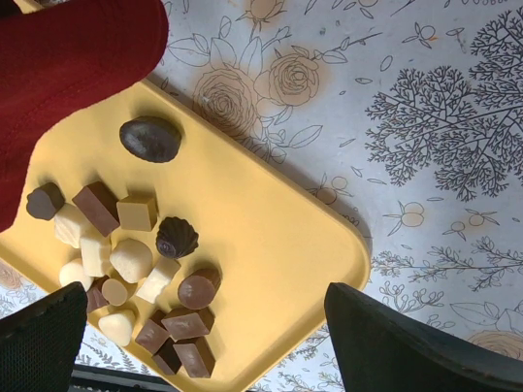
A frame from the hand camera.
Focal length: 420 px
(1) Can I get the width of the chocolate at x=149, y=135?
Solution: Close to 0.025 m.
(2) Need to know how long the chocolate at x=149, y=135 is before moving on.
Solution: I'd guess 0.035 m.
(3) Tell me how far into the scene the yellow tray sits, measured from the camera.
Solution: The yellow tray sits about 0.266 m away.
